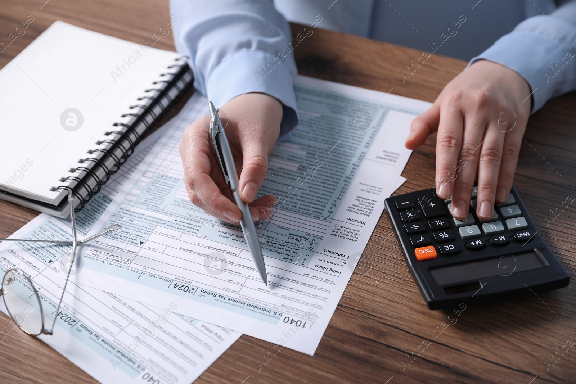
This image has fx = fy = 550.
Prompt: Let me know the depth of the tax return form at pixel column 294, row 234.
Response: Approximately 0.427 m.

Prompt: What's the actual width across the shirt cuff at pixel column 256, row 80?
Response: Approximately 0.078 m.

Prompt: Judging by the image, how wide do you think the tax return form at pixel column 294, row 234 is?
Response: Approximately 0.214 m.

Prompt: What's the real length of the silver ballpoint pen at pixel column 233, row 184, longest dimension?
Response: Approximately 0.146 m.

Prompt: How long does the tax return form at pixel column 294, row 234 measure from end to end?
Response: Approximately 0.310 m.

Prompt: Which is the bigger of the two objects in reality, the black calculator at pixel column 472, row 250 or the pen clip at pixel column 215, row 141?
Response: The black calculator.

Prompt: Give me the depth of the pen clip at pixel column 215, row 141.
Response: Approximately 0.426 m.

